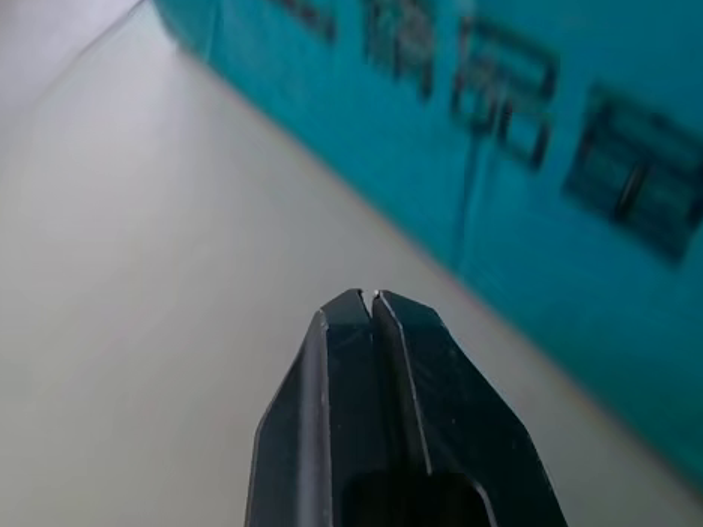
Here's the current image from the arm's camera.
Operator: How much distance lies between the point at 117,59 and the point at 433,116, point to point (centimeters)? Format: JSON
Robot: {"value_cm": 14.8}
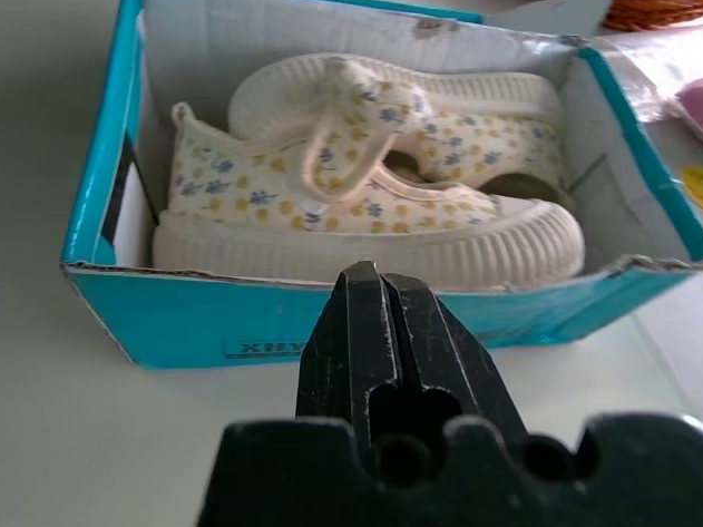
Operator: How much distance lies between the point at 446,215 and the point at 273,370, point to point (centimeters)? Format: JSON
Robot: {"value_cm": 9.5}
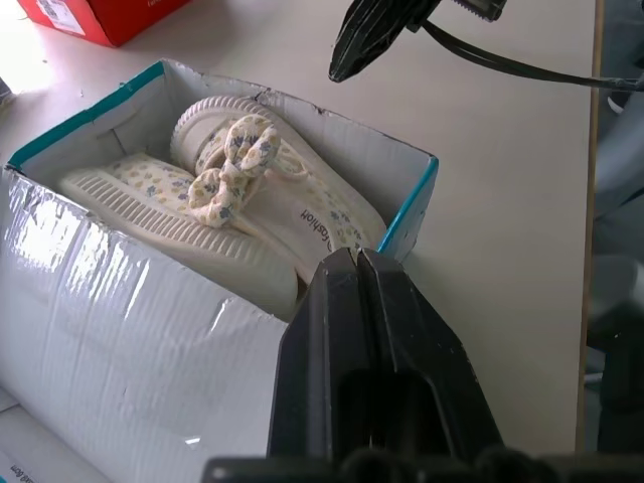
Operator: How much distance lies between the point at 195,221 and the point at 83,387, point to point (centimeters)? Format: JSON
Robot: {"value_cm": 10.0}
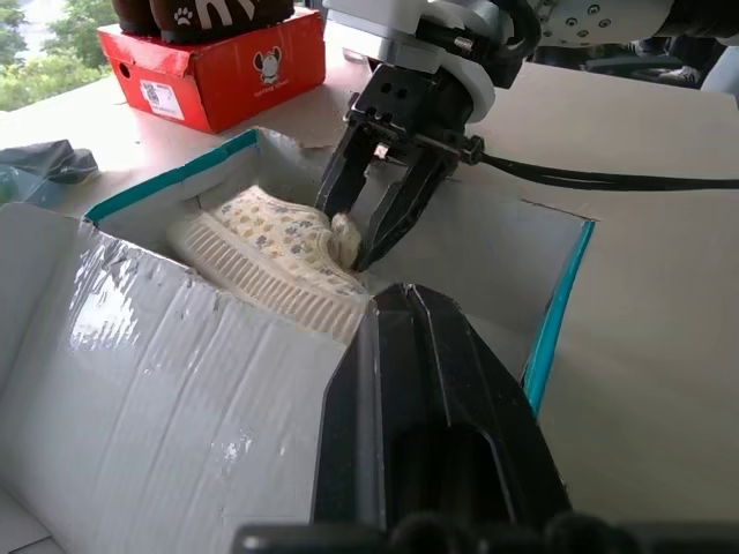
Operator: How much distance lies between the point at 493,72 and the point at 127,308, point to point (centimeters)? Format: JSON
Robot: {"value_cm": 20.9}
